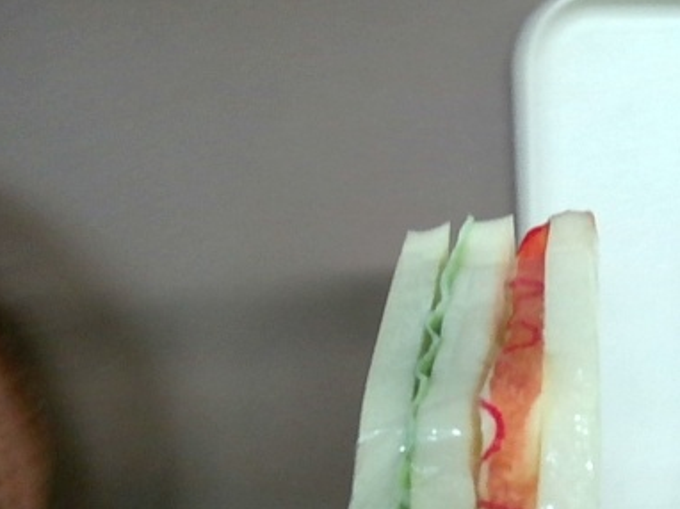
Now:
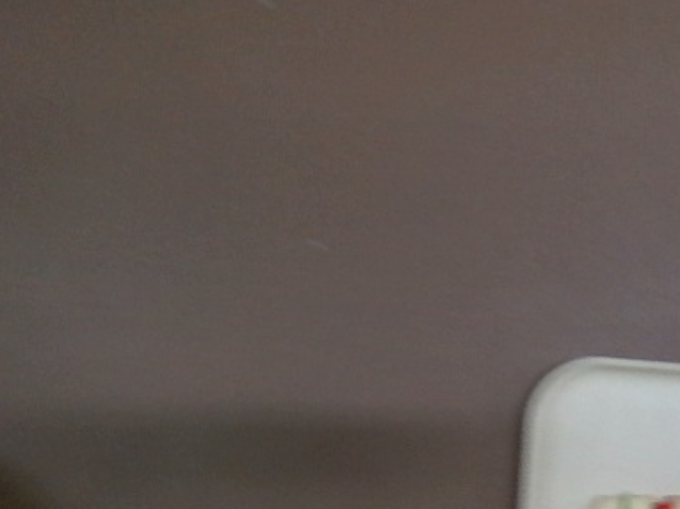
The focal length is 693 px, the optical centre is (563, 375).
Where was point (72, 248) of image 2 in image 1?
out of view
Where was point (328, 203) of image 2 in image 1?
out of view
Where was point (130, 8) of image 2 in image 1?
out of view
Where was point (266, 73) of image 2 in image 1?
out of view
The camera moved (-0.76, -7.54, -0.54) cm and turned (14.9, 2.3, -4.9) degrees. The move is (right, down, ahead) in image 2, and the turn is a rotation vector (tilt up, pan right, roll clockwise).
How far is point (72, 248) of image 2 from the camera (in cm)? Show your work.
In image 1: out of view, so can't triangulate
Estimated depth ≈ 32.4 cm
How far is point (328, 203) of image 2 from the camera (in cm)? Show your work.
In image 1: out of view, so can't triangulate
Estimated depth ≈ 33.2 cm
